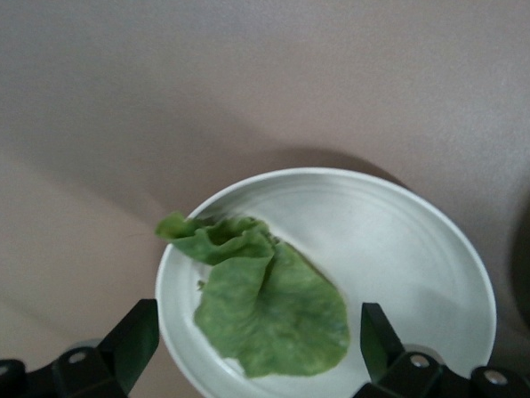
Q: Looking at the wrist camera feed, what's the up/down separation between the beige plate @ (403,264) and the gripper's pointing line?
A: Up 0.5 inches.
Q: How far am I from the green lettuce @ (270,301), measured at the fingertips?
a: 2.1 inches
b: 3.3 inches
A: a: 2.1 inches
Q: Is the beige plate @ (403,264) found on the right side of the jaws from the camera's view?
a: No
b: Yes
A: b: Yes
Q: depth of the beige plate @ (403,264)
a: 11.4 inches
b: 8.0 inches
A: b: 8.0 inches
